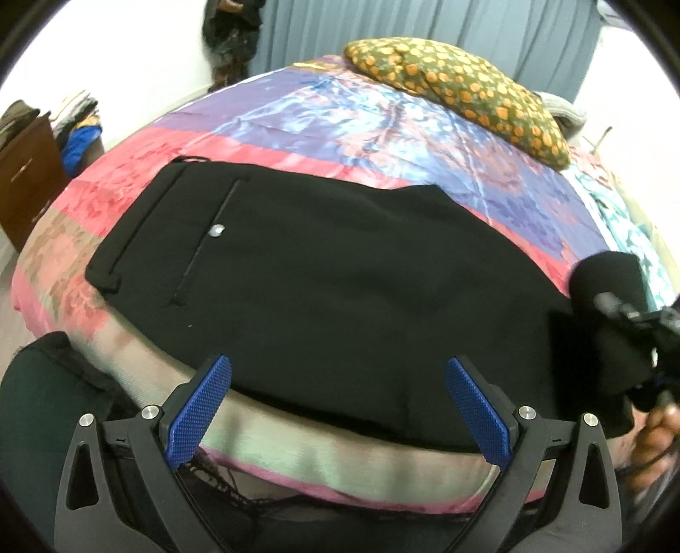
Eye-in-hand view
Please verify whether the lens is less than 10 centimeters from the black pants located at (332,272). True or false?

False.

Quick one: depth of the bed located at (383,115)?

51.2 centimeters.

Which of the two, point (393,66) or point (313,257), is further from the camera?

Point (393,66).

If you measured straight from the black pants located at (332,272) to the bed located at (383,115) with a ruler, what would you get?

50.2 centimeters.

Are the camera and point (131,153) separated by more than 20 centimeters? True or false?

True.

